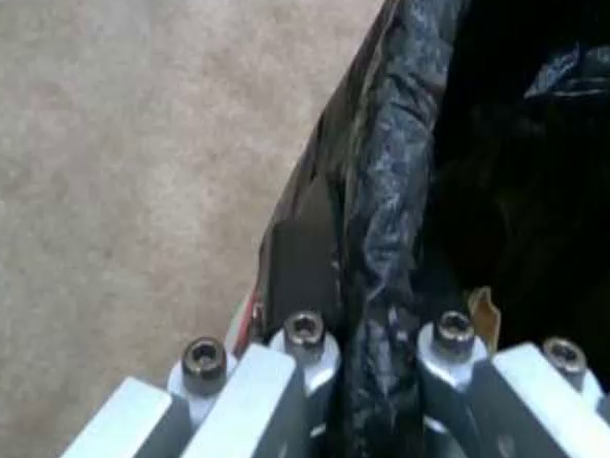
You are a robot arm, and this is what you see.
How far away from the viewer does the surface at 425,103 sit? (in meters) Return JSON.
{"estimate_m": 0.107}
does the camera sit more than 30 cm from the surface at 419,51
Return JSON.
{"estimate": false}
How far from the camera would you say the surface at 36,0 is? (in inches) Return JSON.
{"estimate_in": 21.9}
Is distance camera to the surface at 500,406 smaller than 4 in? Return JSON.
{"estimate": true}
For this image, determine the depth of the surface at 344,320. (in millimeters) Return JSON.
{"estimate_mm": 97}
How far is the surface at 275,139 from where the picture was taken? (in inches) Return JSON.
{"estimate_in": 22.6}
